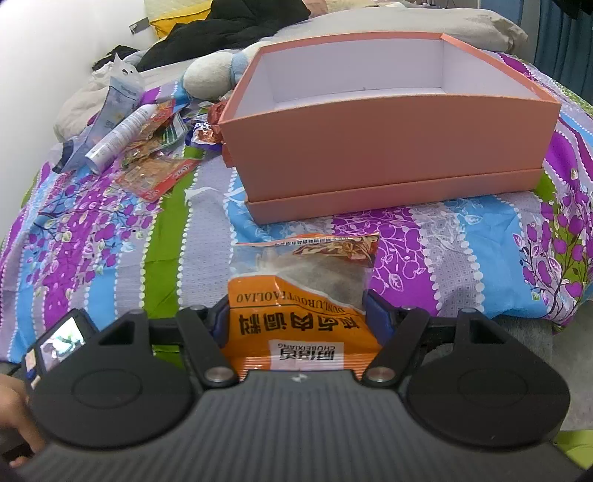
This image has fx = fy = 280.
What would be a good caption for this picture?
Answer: A gripper holds a snack packet in front of an open box on a colourful bed.
How far back from the lens is the open salmon-pink cardboard box near 390,149? A rough figure will do. Tell me briefly.
Answer: Depth: 8 inches.
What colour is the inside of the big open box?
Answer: White, with a slight lilac tint
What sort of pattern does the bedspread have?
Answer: It has wide stripes decorated with flowers, leafy branches and dotted lines.
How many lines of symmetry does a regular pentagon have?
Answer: A regular pentagon has five lines of symmetry.
